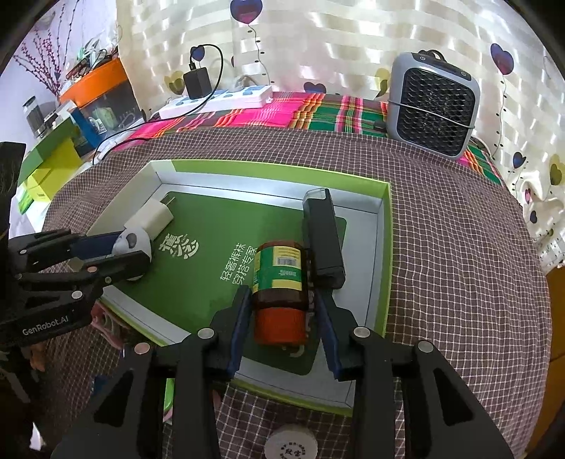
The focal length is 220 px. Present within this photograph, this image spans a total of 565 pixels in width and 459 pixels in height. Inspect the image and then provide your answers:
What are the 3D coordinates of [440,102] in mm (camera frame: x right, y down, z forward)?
(179, -151, 158)

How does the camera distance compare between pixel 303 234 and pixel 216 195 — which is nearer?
pixel 303 234

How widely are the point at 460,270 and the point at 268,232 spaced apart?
16.1 centimetres

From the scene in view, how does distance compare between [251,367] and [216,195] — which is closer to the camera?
[251,367]

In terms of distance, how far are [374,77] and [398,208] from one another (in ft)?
1.024

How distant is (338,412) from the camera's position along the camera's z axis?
6.6cm

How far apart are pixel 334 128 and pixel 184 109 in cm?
31.2

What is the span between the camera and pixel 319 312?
99 millimetres

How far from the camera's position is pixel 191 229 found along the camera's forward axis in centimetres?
17.4

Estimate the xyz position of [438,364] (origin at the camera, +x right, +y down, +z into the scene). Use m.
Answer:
(0.056, 0.045, 0.052)

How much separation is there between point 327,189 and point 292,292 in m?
0.079

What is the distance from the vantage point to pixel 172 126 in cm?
34.9

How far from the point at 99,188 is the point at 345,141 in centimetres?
37.2

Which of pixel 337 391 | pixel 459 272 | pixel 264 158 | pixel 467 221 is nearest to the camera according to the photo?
pixel 337 391

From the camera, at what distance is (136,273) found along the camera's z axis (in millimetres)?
131

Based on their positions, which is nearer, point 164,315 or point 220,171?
point 164,315

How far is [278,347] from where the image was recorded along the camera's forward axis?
114mm

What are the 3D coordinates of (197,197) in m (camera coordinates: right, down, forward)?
(-0.081, -0.039, 0.198)

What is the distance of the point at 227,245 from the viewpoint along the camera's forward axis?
0.160 m

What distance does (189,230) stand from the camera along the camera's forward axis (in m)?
0.173

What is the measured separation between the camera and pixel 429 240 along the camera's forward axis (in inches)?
5.90

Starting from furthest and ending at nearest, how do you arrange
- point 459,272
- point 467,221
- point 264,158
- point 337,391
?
point 264,158 > point 467,221 > point 459,272 > point 337,391

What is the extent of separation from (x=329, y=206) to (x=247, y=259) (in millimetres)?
68
